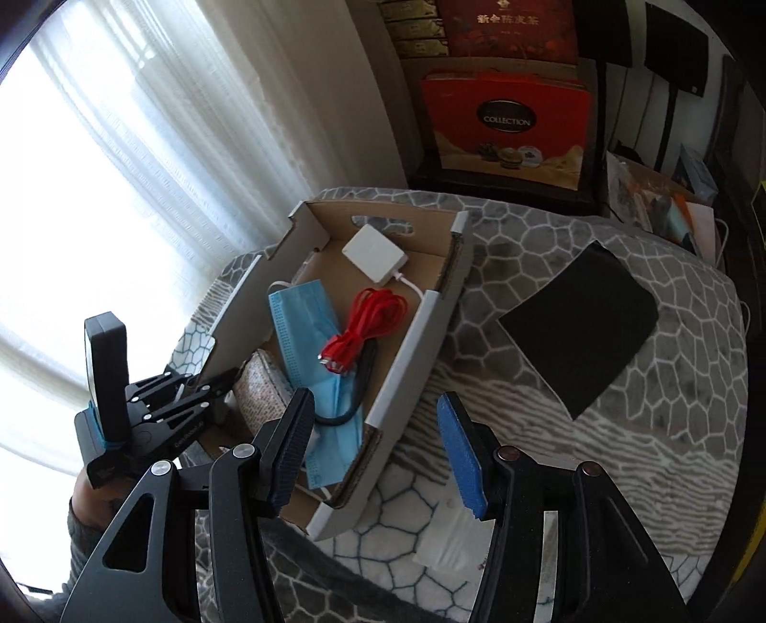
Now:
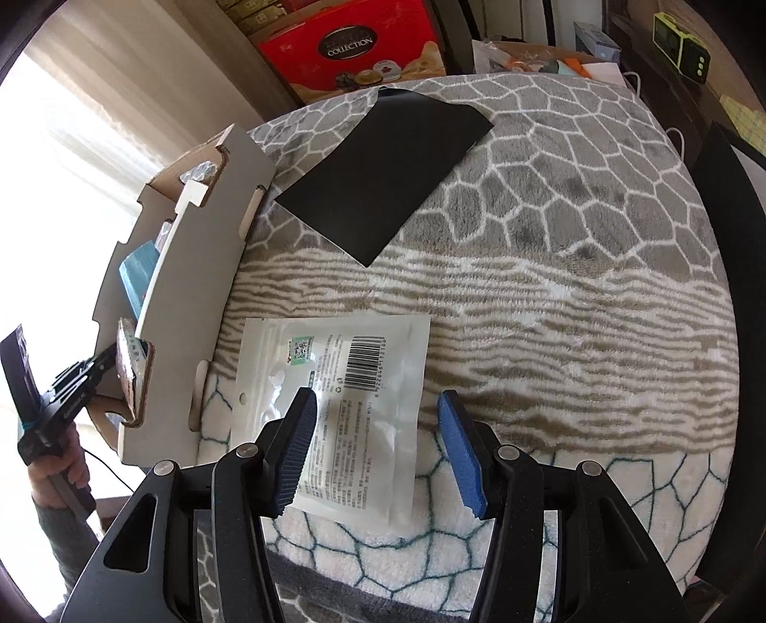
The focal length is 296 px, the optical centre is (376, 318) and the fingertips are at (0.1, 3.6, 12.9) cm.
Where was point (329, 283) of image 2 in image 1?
[545, 426]
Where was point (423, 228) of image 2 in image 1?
[612, 402]
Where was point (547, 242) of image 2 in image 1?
[668, 428]
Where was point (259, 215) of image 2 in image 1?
[461, 316]
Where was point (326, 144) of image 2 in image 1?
[538, 273]
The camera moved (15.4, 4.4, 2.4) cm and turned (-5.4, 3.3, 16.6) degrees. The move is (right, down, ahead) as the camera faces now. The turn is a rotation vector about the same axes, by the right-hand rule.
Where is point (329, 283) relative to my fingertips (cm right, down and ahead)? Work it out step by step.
Match in image 1: (545, 426)
Lens distortion: too large to triangulate
Estimated depth ~ 16.7 cm
Right of the camera = (x - centre x) * depth / focal length = (329 - 376) * 16.7 / 296 = -2.7 cm
Down from the camera = (y - centre y) * depth / focal length = (283 - 318) * 16.7 / 296 = -2.0 cm
Offset = (right, down, depth) - fingertips = (-2.7, -2.0, 16.7) - (0.1, 3.6, 12.9) = (-2.8, -5.6, 3.8) cm
If I closed now, would that point be between the fingertips? no
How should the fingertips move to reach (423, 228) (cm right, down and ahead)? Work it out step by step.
Match in image 1: (612, 402)
Lens distortion: too large to triangulate
Estimated depth ~ 15.6 cm
Right of the camera ~ 2.6 cm
Down from the camera ~ -4.9 cm
Offset = (right, down, depth) - fingertips = (2.6, -4.9, 15.6) - (0.1, 3.6, 12.9) = (2.5, -8.5, 2.7) cm
If I closed now, would that point be between the fingertips? no
